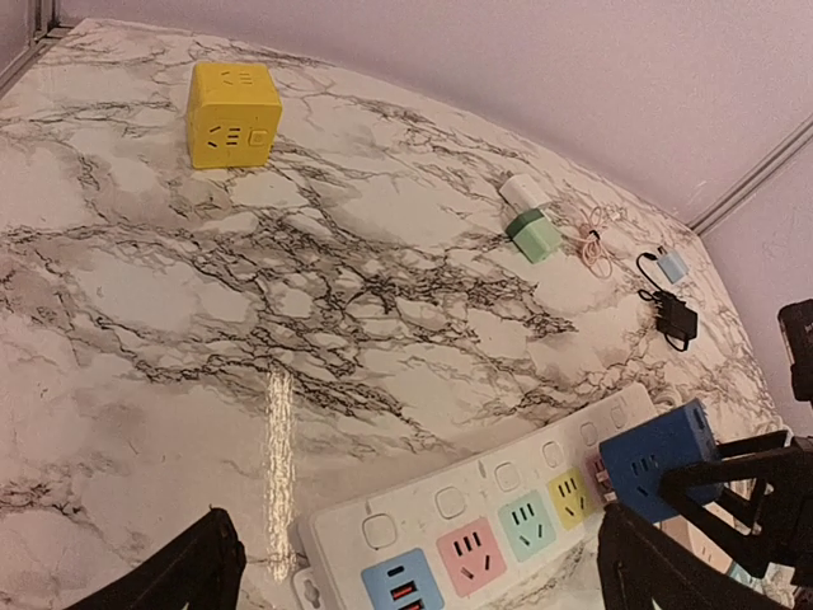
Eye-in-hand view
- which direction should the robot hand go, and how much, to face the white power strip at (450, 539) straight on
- right: 1.7 cm, down: 9.5 cm
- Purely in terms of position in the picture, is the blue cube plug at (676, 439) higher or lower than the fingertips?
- higher
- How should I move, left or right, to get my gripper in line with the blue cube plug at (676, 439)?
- right
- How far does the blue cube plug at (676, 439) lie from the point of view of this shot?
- ~20.1 cm
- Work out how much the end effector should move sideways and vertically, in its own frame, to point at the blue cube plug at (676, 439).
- right: 14.4 cm, down: 6.0 cm
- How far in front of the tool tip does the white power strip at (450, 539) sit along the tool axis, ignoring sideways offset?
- ~6.7 cm
